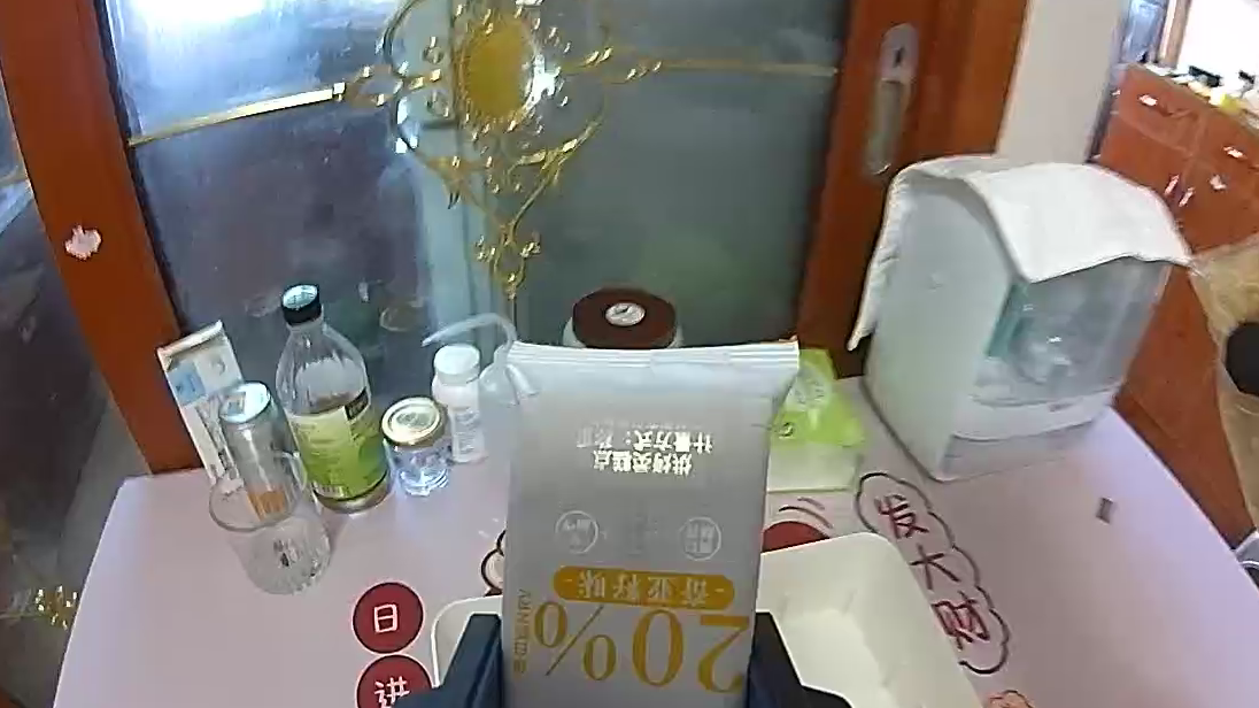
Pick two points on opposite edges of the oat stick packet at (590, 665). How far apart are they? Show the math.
Actual size: about 3.8 cm
Edges: (505, 659), (744, 678)
Size in the image = sqrt((744 - 505)^2 + (678 - 659)^2) = 240 px
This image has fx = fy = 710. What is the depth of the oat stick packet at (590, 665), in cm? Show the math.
Depth = focal length * actual size / size in the image = 710 * 3.8 / 240 = 11.2 cm
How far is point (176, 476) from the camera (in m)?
0.61
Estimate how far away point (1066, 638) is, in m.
0.50
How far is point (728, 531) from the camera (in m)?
0.11
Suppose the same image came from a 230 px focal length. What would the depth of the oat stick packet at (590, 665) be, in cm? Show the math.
Depth = focal length * actual size / size in the image = 230 * 3.8 / 240 = 3.6 cm
